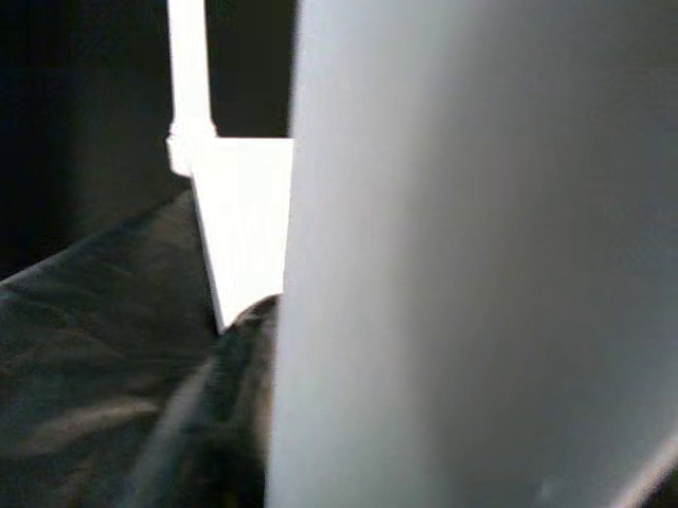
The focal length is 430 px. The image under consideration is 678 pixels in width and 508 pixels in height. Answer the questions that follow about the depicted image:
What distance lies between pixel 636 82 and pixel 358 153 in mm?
41

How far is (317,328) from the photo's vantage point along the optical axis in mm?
65

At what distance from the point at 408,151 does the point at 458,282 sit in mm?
22

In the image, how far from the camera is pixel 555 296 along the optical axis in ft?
0.221

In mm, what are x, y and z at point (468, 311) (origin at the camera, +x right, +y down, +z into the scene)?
(19, 9, 68)

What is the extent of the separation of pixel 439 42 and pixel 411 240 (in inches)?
1.19

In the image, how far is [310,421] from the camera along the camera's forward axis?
0.065 meters

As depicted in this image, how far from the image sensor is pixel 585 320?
2.66 inches

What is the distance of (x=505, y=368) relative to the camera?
0.227 feet

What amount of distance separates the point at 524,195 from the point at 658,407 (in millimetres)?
43

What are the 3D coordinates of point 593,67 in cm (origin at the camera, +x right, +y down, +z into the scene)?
(3.5, -2.7, 6.1)

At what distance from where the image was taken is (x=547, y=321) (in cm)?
6.8

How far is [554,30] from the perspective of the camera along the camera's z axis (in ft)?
0.200

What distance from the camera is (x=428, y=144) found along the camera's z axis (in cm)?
6.4

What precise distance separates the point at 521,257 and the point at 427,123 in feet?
0.083

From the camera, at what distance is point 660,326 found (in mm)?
68

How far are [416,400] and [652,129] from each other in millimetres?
54

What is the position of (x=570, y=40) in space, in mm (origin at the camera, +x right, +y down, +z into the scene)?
(32, -30, 61)
